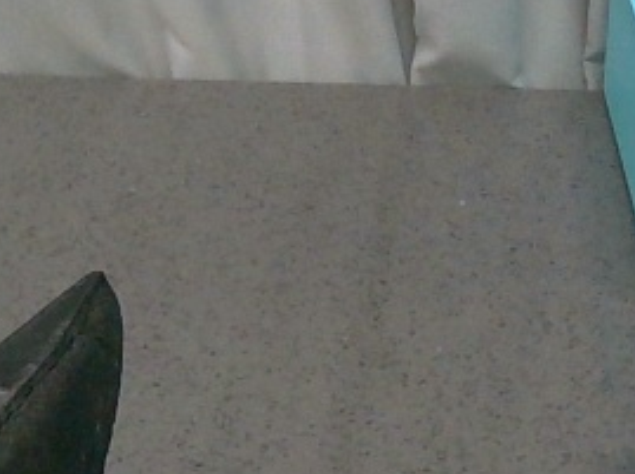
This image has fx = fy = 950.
what depth is the spot at [258, 293] at
[m] No need to be exact.
0.48
Guess how far the spot at [230, 55] is from the lens. [m] No need to be exact.
0.63
Need to know the nearer one: the spot at [145, 5] or the spot at [15, 442].
spot at [15, 442]
